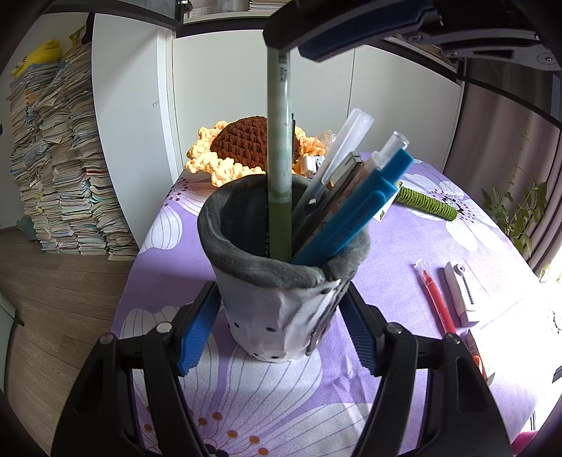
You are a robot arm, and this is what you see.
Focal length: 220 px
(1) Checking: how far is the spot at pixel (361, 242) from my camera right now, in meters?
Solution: about 0.074m
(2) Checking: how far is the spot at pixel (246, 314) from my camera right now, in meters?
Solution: about 0.081m
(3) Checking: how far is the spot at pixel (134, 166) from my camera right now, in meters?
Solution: about 0.519m
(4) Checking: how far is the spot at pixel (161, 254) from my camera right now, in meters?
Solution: about 0.190m
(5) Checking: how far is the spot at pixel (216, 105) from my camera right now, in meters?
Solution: about 0.516m
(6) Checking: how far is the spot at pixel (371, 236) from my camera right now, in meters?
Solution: about 0.229m
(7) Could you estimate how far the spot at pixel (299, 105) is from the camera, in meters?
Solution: about 0.550m
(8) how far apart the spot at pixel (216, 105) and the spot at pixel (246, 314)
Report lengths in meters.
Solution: about 0.606m
